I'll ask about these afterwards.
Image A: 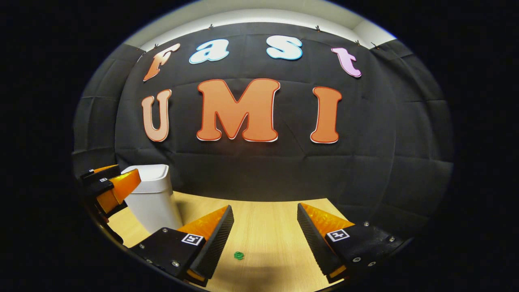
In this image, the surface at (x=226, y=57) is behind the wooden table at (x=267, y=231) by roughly 8.9 centimeters.
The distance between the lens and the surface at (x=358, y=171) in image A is 71.5 centimeters.
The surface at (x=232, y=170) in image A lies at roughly 68.8 centimeters from the camera.
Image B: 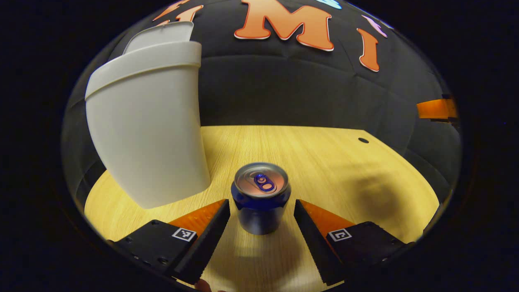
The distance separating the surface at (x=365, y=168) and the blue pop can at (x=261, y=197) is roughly 40.2 centimeters.
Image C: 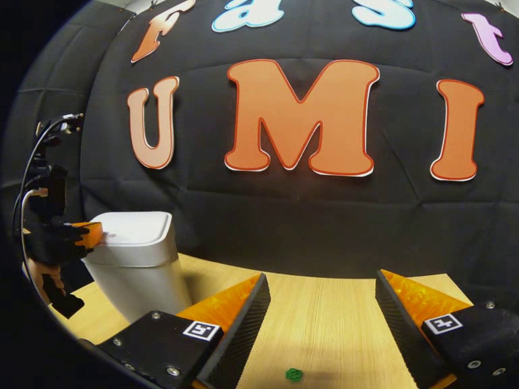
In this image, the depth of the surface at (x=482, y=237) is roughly 44.3 centimeters.
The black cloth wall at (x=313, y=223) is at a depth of 59.7 centimeters.
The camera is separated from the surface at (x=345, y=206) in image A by 78.6 centimeters.
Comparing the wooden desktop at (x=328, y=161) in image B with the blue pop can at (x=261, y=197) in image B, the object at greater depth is the wooden desktop.
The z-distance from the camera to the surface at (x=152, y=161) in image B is 17.1 centimeters.
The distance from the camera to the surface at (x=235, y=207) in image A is 63.5 centimeters.
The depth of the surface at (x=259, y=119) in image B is 58.7 centimeters.
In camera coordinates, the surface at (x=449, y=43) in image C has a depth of 29.0 centimeters.
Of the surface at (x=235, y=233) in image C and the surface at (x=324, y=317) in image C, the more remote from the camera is the surface at (x=235, y=233) in image C.
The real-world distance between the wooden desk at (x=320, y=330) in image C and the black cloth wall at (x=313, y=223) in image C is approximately 33.8 centimeters.
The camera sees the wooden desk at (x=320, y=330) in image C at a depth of 39.5 centimeters.
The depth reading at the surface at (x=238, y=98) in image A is 59.3 centimeters.
